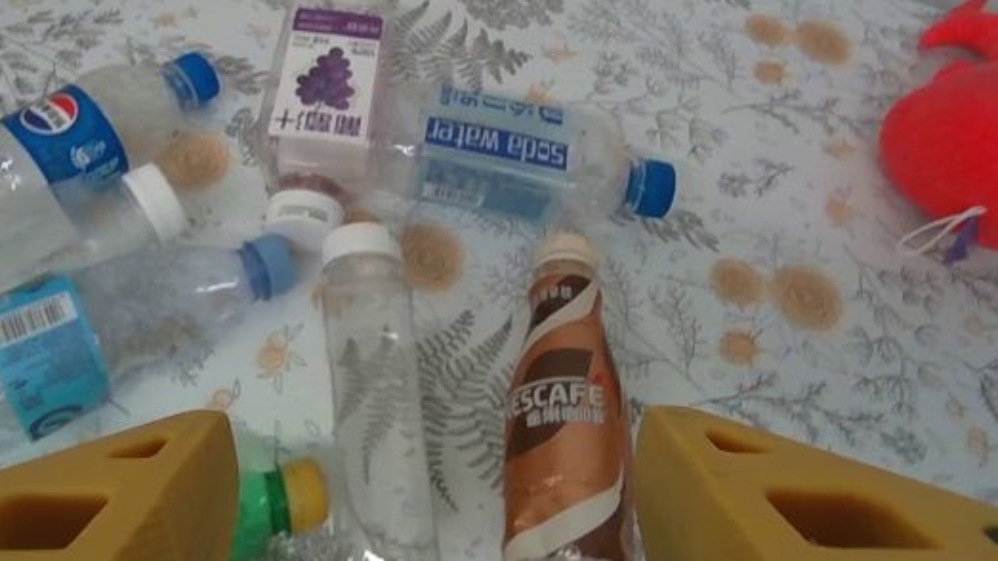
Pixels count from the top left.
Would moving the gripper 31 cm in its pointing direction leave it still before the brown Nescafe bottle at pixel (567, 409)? no
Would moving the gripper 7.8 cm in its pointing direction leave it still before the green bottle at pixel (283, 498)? yes
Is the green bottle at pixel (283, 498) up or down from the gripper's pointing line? down
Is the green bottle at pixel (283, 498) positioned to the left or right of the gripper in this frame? left
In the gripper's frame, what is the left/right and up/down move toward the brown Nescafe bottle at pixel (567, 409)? right 5.8 cm / down 16.2 cm
